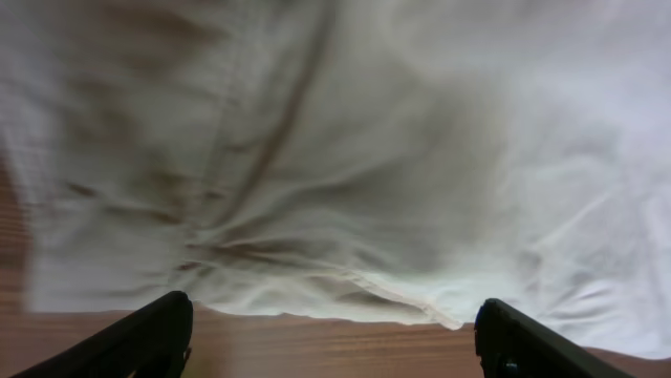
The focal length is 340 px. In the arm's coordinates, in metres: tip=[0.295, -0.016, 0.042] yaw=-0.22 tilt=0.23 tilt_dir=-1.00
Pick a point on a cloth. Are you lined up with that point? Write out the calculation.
Cloth: at (373, 161)
Where the gripper would land: (313, 197)
Offset right in the image ≈ 0.023 m
Offset up in the image ≈ 0.014 m
Image right, in the arm's axes = (cos(yaw), sin(yaw)) = (cos(-0.22), sin(-0.22)) = (0.976, -0.218)
Image up, in the arm's axes = (-sin(yaw), cos(yaw)) = (0.218, 0.976)
Move = offset right * image right + offset up * image up = 0.023 * (0.976, -0.218) + 0.014 * (0.218, 0.976) = (0.025, 0.009) m
Target = tip + move = (0.295, -0.016) + (0.025, 0.009) = (0.320, -0.007) m
Length of the move = sqrt(0.025^2 + 0.009^2) = 0.027 m
Lined up (within 0.02 m)? 0.027 >= 0.02, so no
